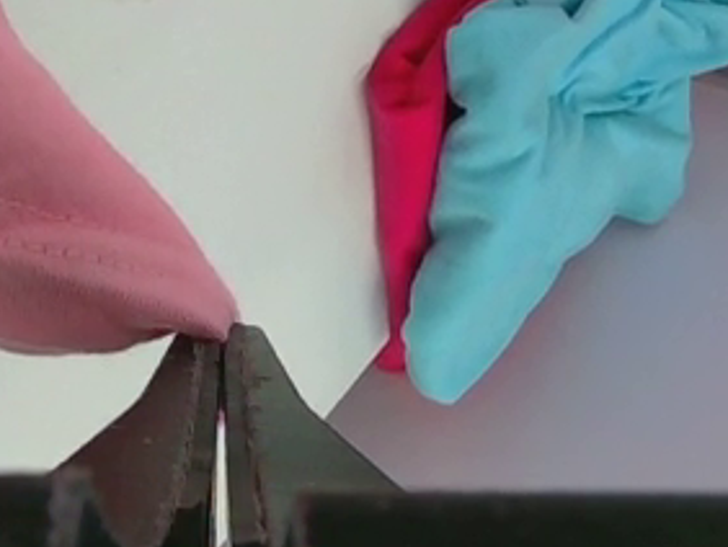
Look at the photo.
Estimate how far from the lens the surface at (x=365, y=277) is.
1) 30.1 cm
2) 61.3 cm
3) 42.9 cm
3
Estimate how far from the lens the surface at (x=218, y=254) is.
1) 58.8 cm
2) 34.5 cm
2
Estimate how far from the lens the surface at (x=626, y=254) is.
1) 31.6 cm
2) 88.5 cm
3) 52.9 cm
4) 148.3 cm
3
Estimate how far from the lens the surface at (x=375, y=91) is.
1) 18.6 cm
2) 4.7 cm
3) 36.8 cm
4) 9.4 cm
3
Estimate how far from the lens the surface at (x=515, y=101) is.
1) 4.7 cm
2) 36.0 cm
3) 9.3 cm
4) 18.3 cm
2
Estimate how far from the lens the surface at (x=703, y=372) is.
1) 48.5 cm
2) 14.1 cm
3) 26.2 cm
1
